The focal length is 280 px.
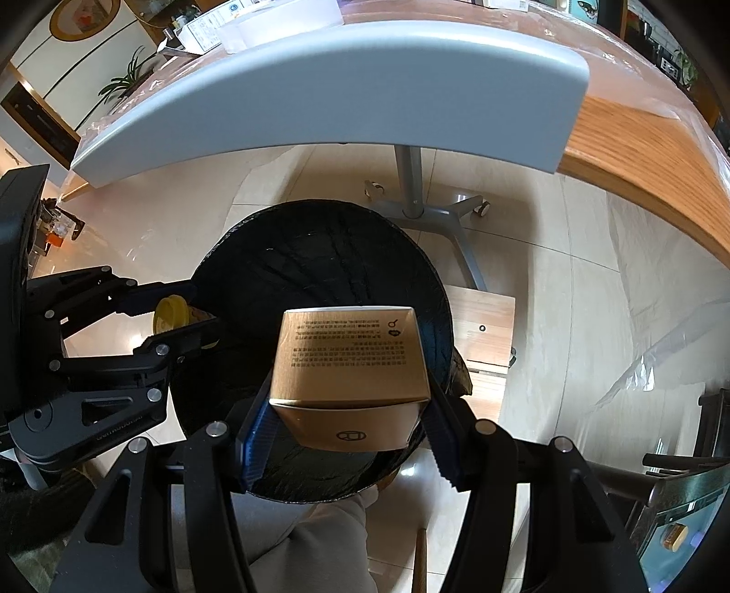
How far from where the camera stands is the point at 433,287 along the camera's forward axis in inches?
7.34

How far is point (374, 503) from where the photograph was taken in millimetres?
727

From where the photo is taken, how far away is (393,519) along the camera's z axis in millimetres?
699

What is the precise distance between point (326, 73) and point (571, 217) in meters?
1.216

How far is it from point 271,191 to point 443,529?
59.22 inches

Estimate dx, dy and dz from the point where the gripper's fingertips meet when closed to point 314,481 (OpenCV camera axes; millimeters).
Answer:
(-28, 91, 48)

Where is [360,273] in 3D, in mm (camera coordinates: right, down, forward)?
(9, -35, 292)

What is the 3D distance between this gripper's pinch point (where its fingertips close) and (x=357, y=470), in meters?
0.094

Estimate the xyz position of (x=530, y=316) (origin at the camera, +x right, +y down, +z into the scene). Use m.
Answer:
(0.580, 0.029, 0.776)

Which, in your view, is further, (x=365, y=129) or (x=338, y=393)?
(x=338, y=393)

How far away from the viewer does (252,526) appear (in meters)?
0.227

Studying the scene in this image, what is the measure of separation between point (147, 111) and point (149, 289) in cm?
11.0

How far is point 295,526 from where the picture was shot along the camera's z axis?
286 mm

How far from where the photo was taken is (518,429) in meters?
0.693

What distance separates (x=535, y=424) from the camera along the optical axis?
681 mm

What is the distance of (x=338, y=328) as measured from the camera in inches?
4.46

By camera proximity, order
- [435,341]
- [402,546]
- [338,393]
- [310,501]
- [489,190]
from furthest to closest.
[489,190]
[402,546]
[435,341]
[310,501]
[338,393]

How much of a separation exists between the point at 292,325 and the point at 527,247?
39.18 inches

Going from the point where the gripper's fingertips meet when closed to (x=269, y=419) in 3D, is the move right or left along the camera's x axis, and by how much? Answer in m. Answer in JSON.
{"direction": "left", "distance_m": 0.030}

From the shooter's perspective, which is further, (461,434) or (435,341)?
(435,341)

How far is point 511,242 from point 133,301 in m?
1.028

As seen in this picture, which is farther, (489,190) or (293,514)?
(489,190)

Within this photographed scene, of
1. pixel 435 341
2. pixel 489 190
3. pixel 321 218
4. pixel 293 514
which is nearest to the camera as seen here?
pixel 435 341

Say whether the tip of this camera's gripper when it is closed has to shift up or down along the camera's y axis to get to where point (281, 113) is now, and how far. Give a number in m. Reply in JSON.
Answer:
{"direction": "up", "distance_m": 0.097}

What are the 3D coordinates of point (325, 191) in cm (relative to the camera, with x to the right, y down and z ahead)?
(-10.7, -48.2, 110.4)

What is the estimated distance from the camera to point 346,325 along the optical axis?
0.114 metres

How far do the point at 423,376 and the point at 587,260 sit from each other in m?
1.110
